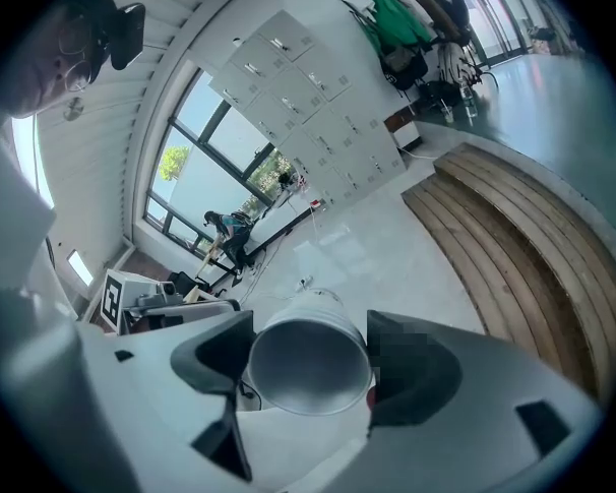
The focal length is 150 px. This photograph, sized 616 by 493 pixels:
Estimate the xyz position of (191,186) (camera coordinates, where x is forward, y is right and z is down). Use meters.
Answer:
(2.307, -2.153, -1.085)

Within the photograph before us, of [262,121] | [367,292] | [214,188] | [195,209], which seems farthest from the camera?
[195,209]

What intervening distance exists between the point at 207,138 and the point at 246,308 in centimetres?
260.8

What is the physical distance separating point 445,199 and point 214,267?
426.9cm

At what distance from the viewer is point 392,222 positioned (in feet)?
3.898

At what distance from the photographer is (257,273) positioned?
95.34 inches

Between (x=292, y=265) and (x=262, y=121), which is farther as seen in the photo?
(x=292, y=265)

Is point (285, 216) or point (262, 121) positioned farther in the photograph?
point (285, 216)

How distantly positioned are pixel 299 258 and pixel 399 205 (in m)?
1.236

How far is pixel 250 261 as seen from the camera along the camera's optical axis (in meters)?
2.578

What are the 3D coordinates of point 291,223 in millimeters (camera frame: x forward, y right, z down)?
(2501, -278, -387)

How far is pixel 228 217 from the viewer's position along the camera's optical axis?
2425mm

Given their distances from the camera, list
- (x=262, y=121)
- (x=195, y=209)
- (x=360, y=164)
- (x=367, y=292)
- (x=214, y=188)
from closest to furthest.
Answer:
(x=367, y=292)
(x=262, y=121)
(x=360, y=164)
(x=214, y=188)
(x=195, y=209)

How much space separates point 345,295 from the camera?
112.3 centimetres

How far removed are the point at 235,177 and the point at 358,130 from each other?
1.948m

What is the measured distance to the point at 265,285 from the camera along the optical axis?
2045 millimetres

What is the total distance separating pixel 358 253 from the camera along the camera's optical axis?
4.165ft

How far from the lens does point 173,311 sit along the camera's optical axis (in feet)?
0.392

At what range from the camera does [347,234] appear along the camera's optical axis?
1.518 meters

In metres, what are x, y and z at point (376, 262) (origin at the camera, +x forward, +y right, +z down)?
(1.096, 0.517, 0.126)

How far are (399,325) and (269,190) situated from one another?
2.642 metres

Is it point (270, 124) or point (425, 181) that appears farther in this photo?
point (270, 124)

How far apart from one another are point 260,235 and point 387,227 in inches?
84.74
